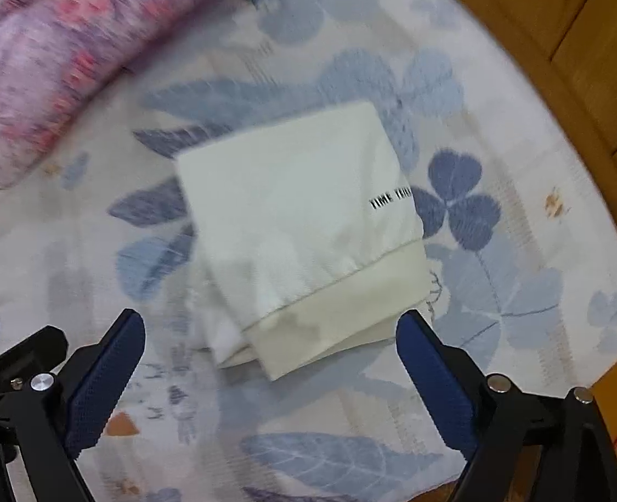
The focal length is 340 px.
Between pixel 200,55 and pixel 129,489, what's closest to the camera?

Pixel 129,489.

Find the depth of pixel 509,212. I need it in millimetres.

434 mm.

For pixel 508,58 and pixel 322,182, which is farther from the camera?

Pixel 508,58.

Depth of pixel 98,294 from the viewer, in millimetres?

441 mm.

